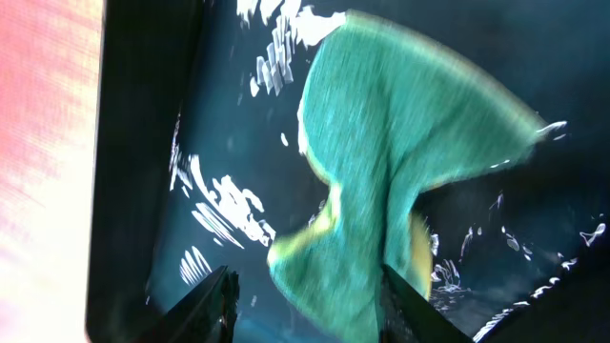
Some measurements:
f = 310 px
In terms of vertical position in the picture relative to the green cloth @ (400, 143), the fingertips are further down.
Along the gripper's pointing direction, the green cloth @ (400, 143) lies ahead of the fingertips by 1.6 centimetres.
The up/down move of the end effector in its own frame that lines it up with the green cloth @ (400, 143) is 3.9 centimetres up.
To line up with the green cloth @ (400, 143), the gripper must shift right.
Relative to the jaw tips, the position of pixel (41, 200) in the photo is higher.
